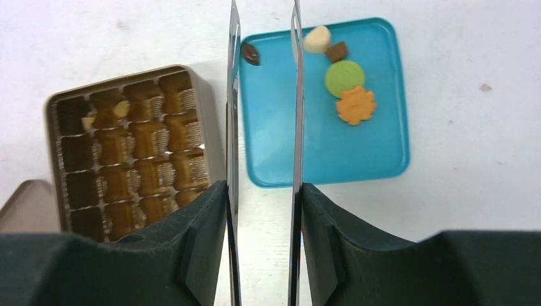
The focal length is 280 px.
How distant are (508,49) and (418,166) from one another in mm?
163

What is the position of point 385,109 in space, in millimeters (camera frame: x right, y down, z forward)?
(134, -50, 318)

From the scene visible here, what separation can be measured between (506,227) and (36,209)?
580mm

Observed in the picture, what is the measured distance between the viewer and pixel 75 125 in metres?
0.337

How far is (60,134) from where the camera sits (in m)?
0.319

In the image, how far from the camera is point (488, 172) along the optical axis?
0.991ft

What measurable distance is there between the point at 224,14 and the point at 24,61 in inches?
11.51

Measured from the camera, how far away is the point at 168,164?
0.338 m

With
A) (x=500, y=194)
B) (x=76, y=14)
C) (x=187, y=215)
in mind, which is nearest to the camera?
(x=187, y=215)

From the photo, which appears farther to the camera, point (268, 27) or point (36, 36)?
point (36, 36)

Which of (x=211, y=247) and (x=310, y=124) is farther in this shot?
(x=310, y=124)

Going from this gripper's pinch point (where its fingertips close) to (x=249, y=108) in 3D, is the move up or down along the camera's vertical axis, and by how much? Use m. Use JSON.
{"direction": "up", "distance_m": 0.073}

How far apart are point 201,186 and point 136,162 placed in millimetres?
86

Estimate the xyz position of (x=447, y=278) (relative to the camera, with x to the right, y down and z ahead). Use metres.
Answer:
(0.022, 0.015, 0.033)

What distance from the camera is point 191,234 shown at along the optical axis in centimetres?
7.8

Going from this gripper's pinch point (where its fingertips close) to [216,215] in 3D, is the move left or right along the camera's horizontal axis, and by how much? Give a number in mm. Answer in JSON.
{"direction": "left", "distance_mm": 18}

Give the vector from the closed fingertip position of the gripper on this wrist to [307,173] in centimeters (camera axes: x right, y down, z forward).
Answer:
(4.9, 0.6, 17.7)

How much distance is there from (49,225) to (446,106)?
1.705ft

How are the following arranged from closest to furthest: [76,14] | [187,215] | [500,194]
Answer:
1. [187,215]
2. [500,194]
3. [76,14]

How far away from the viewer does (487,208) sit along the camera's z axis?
0.986ft

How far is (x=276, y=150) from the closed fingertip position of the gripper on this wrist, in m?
0.185

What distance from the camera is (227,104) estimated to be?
33.6cm

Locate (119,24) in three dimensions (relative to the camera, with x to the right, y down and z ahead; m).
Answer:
(-0.200, -0.172, 0.368)

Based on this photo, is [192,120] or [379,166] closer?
[379,166]

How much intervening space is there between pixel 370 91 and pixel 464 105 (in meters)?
0.110

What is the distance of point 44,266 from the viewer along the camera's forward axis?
31 mm

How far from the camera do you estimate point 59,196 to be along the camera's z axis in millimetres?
309
